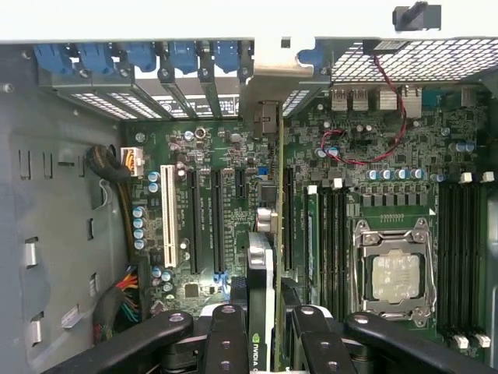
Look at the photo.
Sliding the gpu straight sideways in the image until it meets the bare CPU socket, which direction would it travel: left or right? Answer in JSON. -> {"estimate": "right"}
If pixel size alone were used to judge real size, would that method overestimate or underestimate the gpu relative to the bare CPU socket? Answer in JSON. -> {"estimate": "overestimate"}
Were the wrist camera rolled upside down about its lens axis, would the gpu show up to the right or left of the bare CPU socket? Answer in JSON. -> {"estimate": "right"}
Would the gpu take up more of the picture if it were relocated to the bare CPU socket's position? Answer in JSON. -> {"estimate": "no"}
